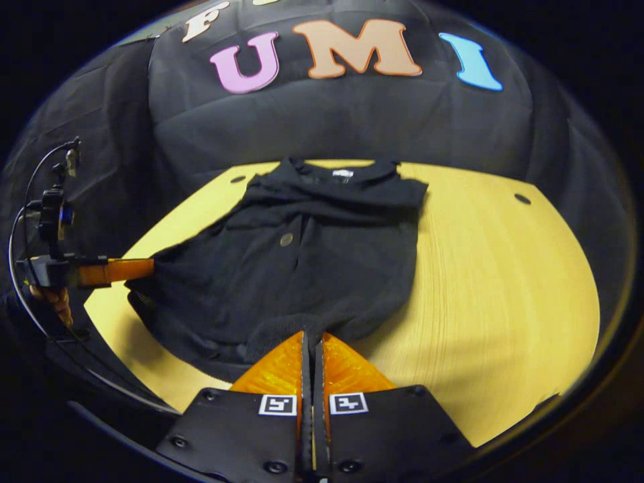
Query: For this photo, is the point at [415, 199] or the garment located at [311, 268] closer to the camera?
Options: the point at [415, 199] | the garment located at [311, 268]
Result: the garment located at [311, 268]
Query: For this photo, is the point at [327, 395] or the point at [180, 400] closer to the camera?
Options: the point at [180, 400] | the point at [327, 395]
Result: the point at [327, 395]
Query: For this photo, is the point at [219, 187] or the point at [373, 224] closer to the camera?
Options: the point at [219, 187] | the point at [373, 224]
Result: the point at [373, 224]
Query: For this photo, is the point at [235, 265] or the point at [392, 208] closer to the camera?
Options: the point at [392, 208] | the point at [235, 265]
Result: the point at [235, 265]
